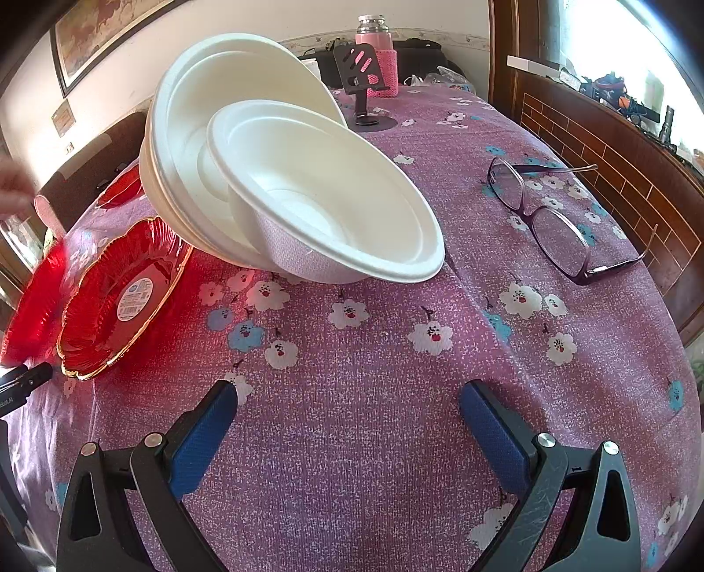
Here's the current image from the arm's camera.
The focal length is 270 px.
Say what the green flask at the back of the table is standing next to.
The flask is pink, not green; it's by a black stand.
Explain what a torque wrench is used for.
It tightens a bolt or nut to a set torque.
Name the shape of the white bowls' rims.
Round
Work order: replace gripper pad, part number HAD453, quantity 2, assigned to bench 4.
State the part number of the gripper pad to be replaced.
HAD453
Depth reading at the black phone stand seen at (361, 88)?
272 mm
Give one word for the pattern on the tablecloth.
Floral
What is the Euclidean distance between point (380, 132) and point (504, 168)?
169 mm
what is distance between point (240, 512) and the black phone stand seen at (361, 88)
426 mm
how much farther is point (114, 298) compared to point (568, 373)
73 mm
